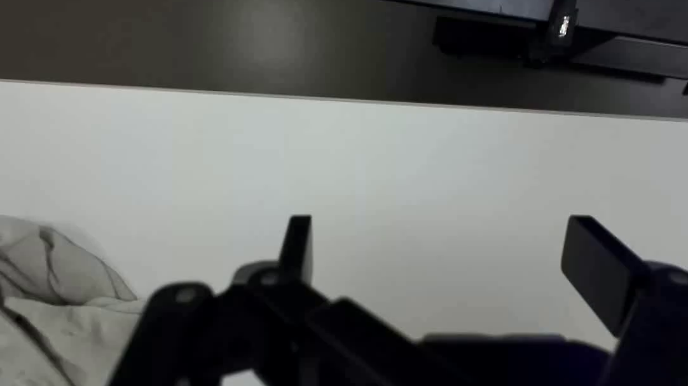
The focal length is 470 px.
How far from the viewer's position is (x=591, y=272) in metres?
0.14

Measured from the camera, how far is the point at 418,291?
444 mm

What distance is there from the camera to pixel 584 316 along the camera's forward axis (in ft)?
1.35

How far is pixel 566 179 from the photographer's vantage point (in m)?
0.40

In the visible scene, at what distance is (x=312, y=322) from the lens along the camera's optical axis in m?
0.09

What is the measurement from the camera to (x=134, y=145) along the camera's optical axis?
1.594ft

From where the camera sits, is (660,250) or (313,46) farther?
(313,46)

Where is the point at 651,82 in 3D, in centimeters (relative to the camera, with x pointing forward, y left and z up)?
(114.3, -76.1, 27.4)

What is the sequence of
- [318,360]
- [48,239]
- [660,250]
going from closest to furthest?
[318,360], [660,250], [48,239]

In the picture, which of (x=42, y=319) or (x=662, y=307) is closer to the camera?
(x=662, y=307)

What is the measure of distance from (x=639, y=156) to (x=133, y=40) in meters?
1.43

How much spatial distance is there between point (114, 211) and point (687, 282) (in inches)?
20.16

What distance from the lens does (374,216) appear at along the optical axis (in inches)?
17.42

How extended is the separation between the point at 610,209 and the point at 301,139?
0.911 ft

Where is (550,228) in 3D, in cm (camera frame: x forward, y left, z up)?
(40.6, -18.0, -3.1)

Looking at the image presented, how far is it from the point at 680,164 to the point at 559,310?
15.7 cm

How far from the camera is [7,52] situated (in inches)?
59.64
